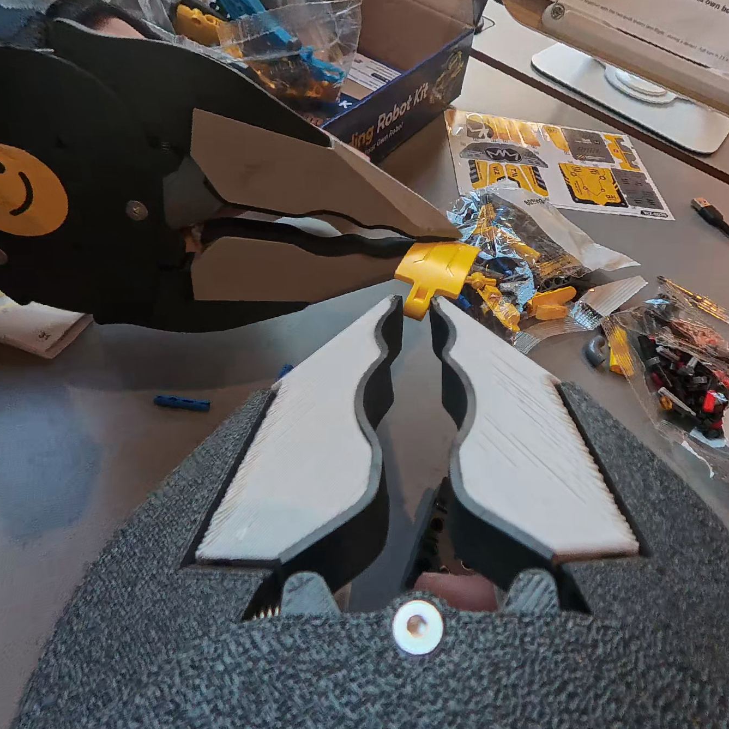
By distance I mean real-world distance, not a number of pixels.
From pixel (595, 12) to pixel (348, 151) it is 38cm.
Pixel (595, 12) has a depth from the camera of 35cm.
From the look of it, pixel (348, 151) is 15cm from the camera.
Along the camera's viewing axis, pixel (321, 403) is 9cm out.
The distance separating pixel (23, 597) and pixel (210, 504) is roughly 16cm.
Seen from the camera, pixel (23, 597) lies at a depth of 18cm.
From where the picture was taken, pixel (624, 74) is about 45cm away.
